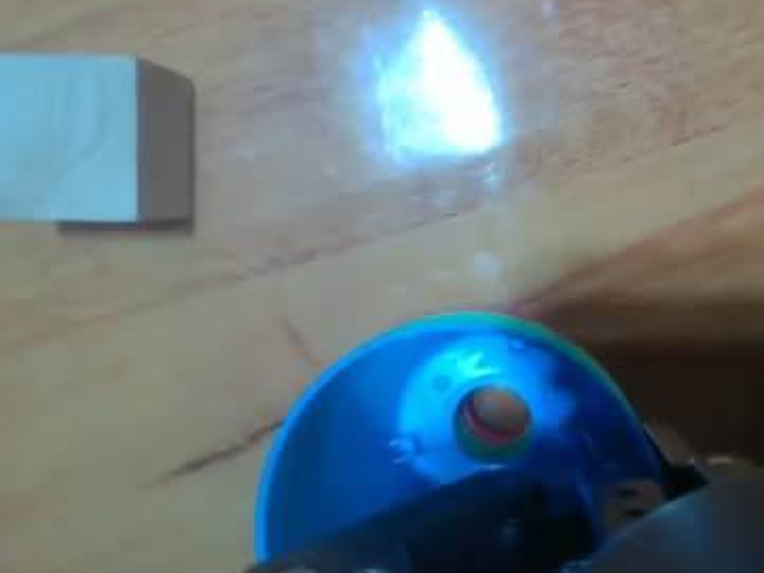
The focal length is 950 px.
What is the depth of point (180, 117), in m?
0.31
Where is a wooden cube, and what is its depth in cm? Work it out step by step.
Location: (83, 115)
Endpoints: (84, 56), (84, 220)
Size in pixels = 220 − 56 = 164 px
Physical size ≈ 4.7 cm
Depth = focal length × physical size / size in pixels = 950 × 4.7 / 164 = 27.2 cm
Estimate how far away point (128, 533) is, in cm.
33.6
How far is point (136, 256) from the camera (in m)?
0.33
